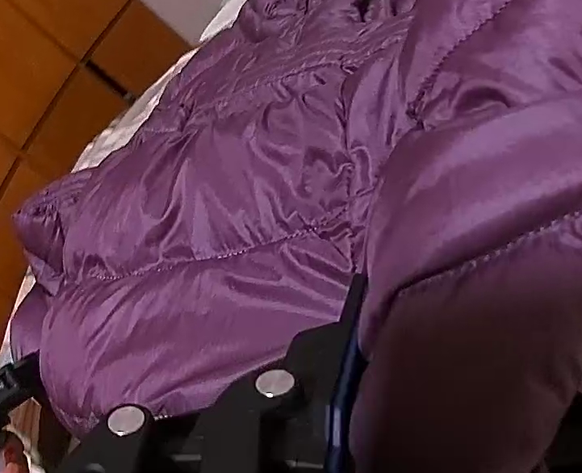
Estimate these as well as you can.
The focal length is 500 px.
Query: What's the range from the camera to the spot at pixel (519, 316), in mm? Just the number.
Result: 76
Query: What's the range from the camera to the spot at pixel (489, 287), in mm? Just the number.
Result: 81
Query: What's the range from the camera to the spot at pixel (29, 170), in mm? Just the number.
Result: 1411
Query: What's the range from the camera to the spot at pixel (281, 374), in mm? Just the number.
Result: 88
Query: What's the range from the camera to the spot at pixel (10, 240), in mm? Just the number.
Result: 1343
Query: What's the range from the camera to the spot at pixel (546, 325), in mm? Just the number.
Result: 74
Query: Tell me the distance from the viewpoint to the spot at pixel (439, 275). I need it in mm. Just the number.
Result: 87
